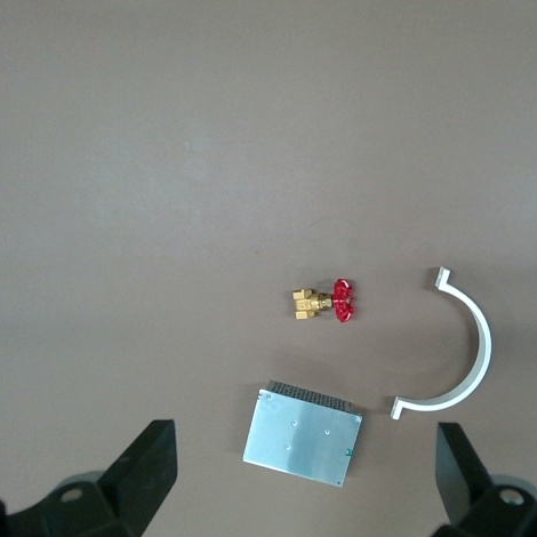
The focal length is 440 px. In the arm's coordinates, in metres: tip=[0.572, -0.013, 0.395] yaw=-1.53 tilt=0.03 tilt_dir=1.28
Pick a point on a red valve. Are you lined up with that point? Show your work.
Red valve: pixel (344, 297)
Spot straight below the gripper: (334, 308)
Offset right in the image ~ 0.013 m
Offset up in the image ~ 0.012 m
Image right, in the arm's axes = (cos(yaw), sin(yaw)) = (cos(-1.53), sin(-1.53)) = (0.041, -0.999)
Image up, in the arm's axes = (-sin(yaw), cos(yaw)) = (0.999, 0.041)
Move = offset right * image right + offset up * image up = 0.013 * (0.041, -0.999) + 0.012 * (0.999, 0.041) = (0.013, -0.012) m
New position = tip + move = (0.572, -0.013) + (0.013, -0.012) = (0.585, -0.025) m
Distance to move = sqrt(0.013**2 + (-0.012)**2) = 0.018 m
Lined up (within 0.02 m)? 0.018 < 0.02, so yes
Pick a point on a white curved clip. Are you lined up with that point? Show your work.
White curved clip: pixel (471, 382)
Spot straight below the gripper: (334, 308)
Offset right in the image ~ 0.167 m
Offset up in the image ~ -0.099 m
Image right, in the arm's axes = (cos(yaw), sin(yaw)) = (cos(-1.53), sin(-1.53)) = (0.041, -0.999)
Image up, in the arm's axes = (-sin(yaw), cos(yaw)) = (0.999, 0.041)
Move = offset right * image right + offset up * image up = 0.167 * (0.041, -0.999) + (-0.099) * (0.999, 0.041) = (-0.092, -0.171) m
New position = tip + move = (0.572, -0.013) + (-0.092, -0.171) = (0.480, -0.184) m
Distance to move = sqrt((-0.092)**2 + (-0.171)**2) = 0.194 m
Lined up (within 0.02 m)? 0.194 >= 0.02, so no
